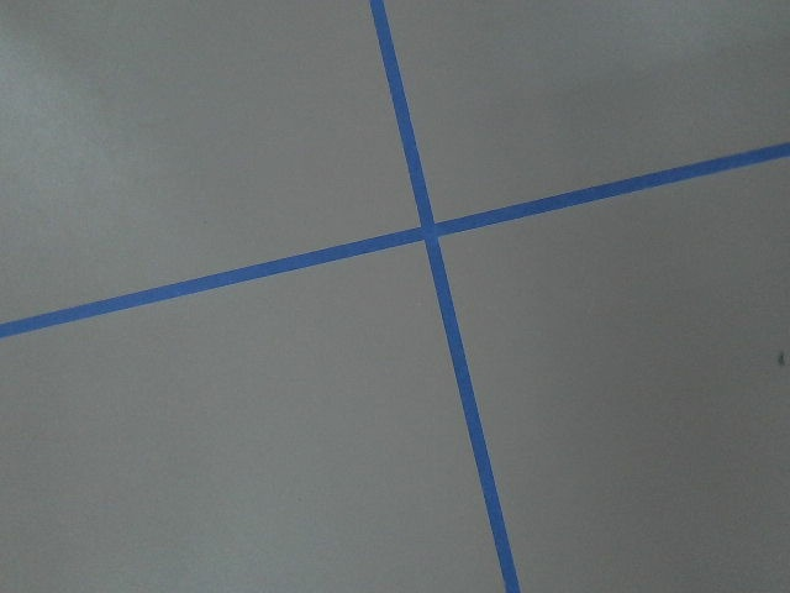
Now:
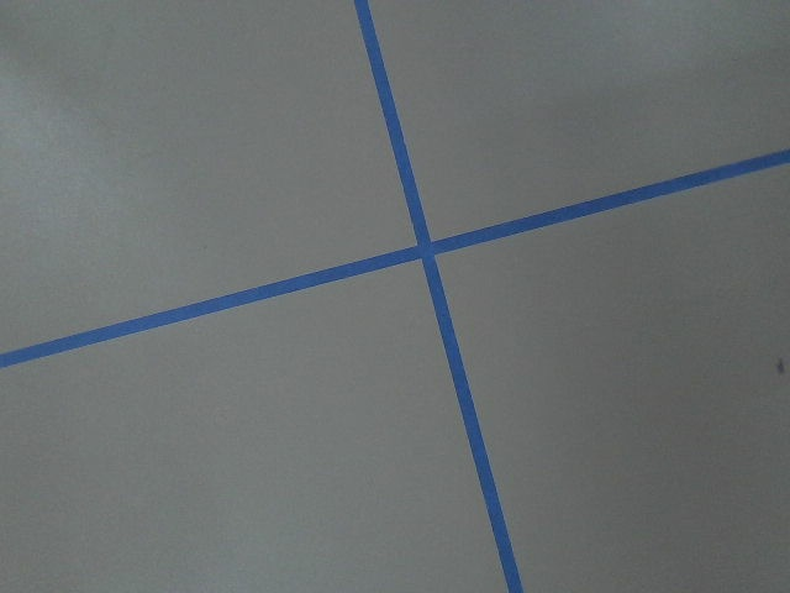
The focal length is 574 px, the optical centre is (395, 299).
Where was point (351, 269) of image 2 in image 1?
[353, 249]
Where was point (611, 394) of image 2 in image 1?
[610, 382]
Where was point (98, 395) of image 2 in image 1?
[94, 369]
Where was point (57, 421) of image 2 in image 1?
[53, 394]
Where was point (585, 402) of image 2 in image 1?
[584, 388]
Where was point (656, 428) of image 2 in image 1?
[652, 416]
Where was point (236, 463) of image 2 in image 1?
[233, 440]
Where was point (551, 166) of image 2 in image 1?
[558, 150]
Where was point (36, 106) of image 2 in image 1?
[35, 72]
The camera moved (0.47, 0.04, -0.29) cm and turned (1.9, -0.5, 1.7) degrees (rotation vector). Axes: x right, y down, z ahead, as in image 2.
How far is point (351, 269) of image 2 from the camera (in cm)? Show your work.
Match in image 1: (353, 249)
Lens distortion: small
Corrected for the turn = (353, 249) rotated by (-1.9, 0.5, -1.7) degrees = (357, 269)
Disparity in x = 357 - 351 = 6 px, too small to triangulate
Estimated depth: about 42.3 cm
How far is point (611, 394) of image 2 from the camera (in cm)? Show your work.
Match in image 1: (610, 382)
Lens distortion: small
Corrected for the turn = (610, 382) rotated by (-1.9, 0.5, -1.7) degrees = (620, 395)
Disparity in x = 620 - 611 = 9 px, too small to triangulate
Estimated depth: about 41.2 cm
